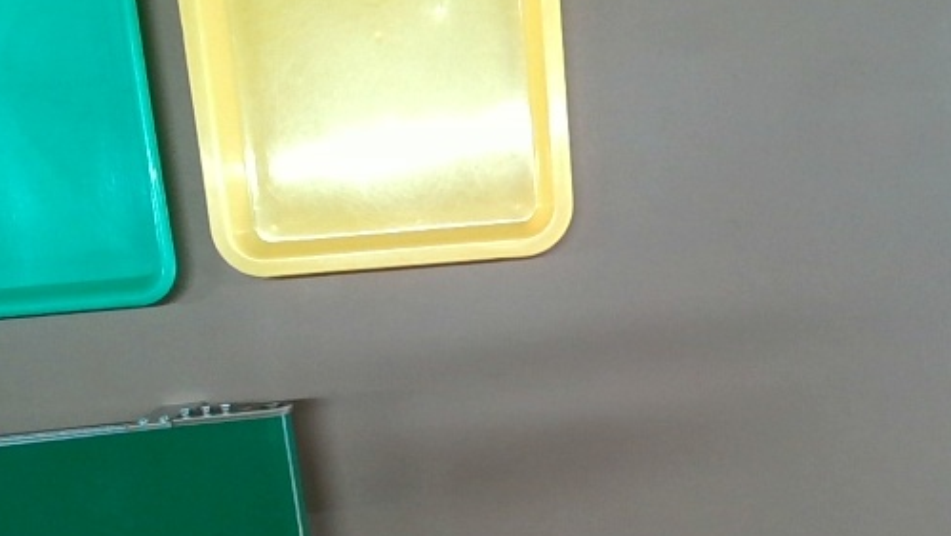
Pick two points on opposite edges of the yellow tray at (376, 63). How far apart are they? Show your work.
Actual size ≈ 26.4 cm
Edge pixels: (191, 86), (563, 60)
Apparent size = √((563 − 191)² + (86 − 60)²) = 373 px
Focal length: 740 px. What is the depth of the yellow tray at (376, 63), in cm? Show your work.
Depth = focal length × actual size ÷ apparent size = 740 × 26.4 ÷ 373 = 52.4 cm
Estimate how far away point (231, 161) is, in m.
0.540
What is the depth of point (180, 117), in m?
0.547
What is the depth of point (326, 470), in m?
0.594
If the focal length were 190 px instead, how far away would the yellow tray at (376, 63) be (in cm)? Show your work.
Depth = focal length × actual size ÷ apparent size = 190 × 26.4 ÷ 373 = 13.4 cm
